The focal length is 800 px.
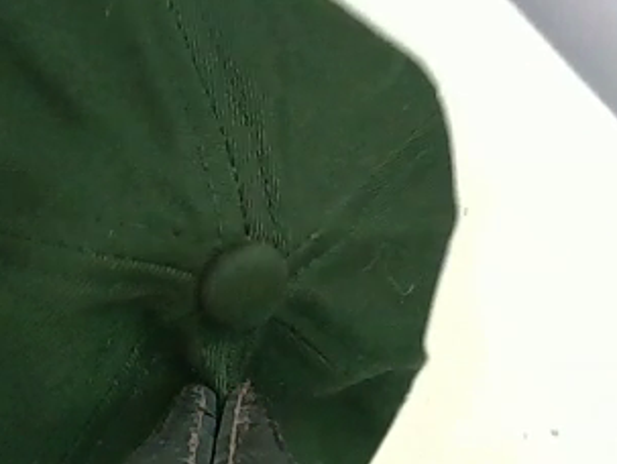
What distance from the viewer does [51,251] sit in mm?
134

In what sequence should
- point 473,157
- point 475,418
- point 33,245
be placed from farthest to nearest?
point 473,157
point 475,418
point 33,245

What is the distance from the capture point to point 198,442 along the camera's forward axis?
0.108m

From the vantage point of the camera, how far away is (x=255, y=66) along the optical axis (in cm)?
16.1

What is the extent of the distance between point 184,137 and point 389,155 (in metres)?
0.047

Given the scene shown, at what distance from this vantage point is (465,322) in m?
0.550

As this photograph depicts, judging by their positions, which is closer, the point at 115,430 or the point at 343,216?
the point at 115,430

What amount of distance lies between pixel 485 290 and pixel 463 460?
123 millimetres

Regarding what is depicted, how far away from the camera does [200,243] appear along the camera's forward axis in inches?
5.47

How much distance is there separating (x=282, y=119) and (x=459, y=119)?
0.473m

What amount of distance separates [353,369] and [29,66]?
0.082 meters

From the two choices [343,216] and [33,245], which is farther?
[343,216]

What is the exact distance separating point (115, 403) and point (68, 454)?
0.012m

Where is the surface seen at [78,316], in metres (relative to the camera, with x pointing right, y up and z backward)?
(-0.039, -0.014, -0.133)

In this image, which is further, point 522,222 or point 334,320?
point 522,222

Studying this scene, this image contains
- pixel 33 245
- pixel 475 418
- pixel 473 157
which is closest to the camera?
pixel 33 245

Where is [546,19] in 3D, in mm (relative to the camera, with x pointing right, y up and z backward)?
(203, 180, -718)

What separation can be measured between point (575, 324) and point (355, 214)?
18.95 inches

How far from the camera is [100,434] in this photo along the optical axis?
0.444 feet

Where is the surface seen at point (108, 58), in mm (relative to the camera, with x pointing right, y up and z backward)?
(-36, 31, -147)

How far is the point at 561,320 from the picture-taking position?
591 millimetres

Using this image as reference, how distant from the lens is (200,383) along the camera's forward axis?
0.139 m

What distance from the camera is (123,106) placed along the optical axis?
14.5 centimetres
